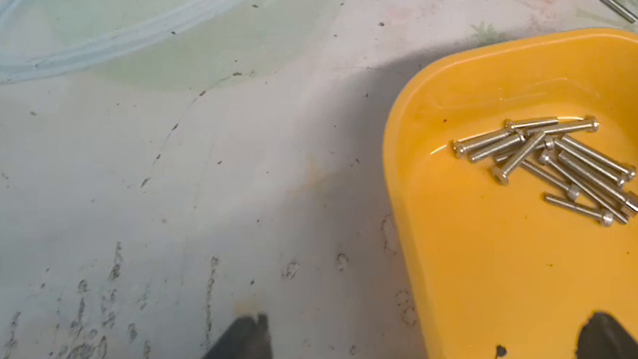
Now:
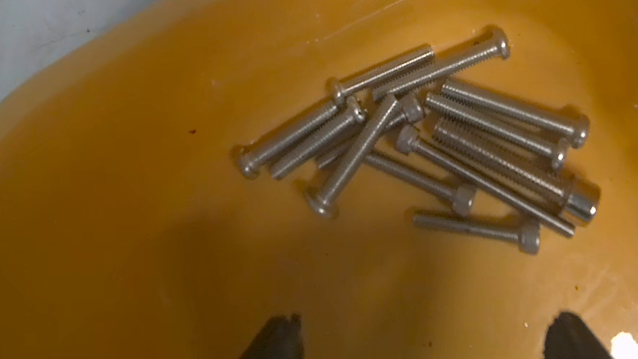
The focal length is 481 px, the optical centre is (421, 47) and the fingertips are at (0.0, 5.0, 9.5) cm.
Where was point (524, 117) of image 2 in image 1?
[603, 161]
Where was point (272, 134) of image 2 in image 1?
[473, 138]
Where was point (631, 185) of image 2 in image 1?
out of view
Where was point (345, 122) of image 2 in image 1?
[515, 140]
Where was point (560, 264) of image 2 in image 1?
[620, 237]
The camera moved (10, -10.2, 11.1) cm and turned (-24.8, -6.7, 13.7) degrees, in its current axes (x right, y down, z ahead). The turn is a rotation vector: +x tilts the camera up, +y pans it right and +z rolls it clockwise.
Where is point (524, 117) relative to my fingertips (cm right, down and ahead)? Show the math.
In image 1: (603, 161)
Lens distortion: small
With the camera's turn undone = (603, 161) rotated by (24.8, 6.7, -13.7) degrees = (671, -106)
Shift in y = -106 - 117 = -223 px
Pixels from centre = -106 - 47 = -153 px
Depth = (focal length * move down - pixels from centre * move ahead) / shift = (481 * (-10.2) - (-153) * 11.1) / (-223) = (-4906.2 - (-1698.3)) / (-223) = -3207.9 / (-223) = 14.4 cm
Right of the camera = (x - centre x) * depth / focal length = (524 - 421) * 14.4 / 481 = 3.1 cm
Down from the camera = (y - centre y) * depth / focal length = (117 - 47) * 14.4 / 481 = 2.1 cm
From the fingertips = (right, down, depth) - fingertips = (3.1, 2.1, 14.4) - (0.0, 5.0, 9.5) = (3.1, -2.9, 4.9) cm
Between the fingers? no
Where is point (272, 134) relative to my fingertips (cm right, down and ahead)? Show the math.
In image 1: (473, 138)
Lens distortion: small
With the camera's turn undone = (473, 138) rotated by (24.8, 6.7, -13.7) degrees = (528, -95)
Shift in x = 528 - 272 = 256 px
Pixels from centre = 528 - 421 = 107 px
Depth = (focal length * move right - pixels from centre * move ahead) / shift = (481 * 10 - 107 * 11.1) / 256 = (4810 - 1187.7) / 256 = 3622.3 / 256 = 14.1 cm
Right of the camera: about -4.4 cm
Down from the camera: about 2.3 cm
From the fingertips = (right, down, depth) - fingertips = (-4.4, 2.3, 14.1) - (0.0, 5.0, 9.5) = (-4.4, -2.7, 4.6) cm
Between the fingers? no
